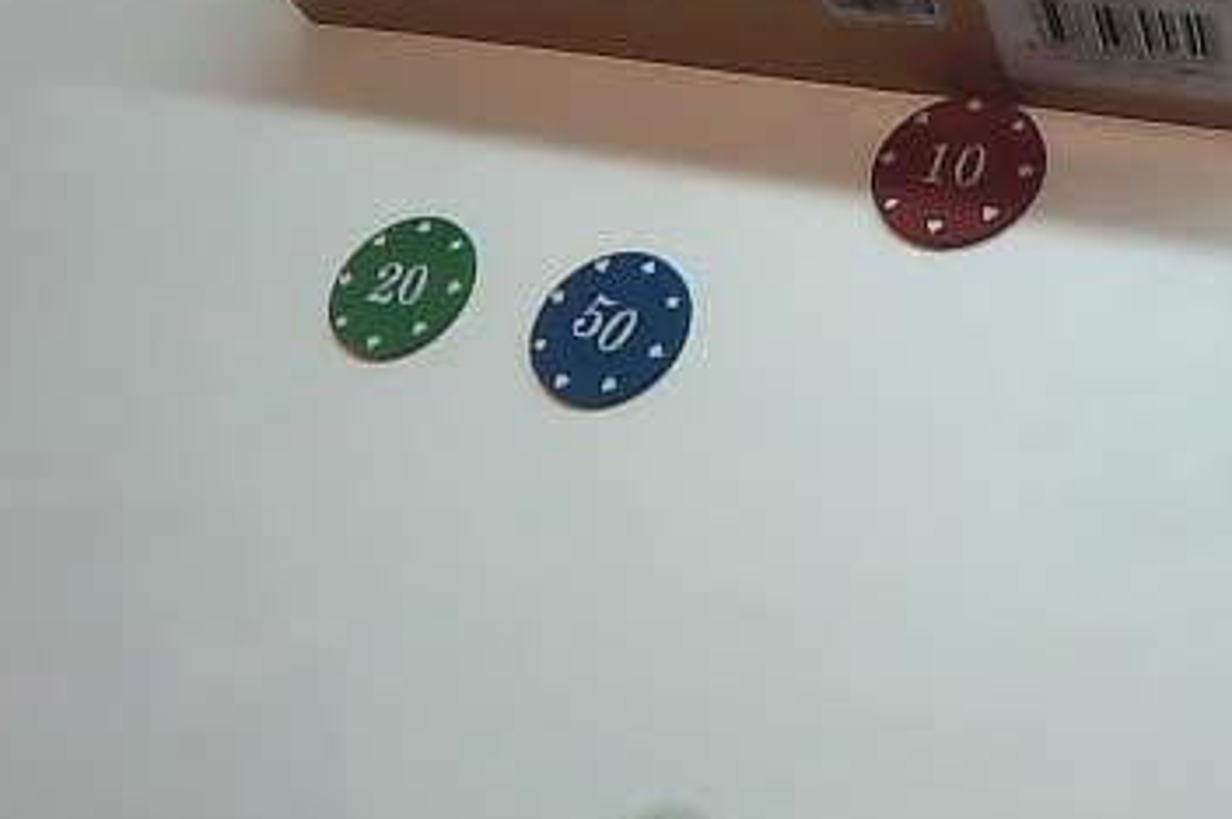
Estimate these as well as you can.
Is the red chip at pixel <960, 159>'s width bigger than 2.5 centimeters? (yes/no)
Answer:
yes
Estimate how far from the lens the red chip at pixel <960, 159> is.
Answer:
around 34.7 centimeters
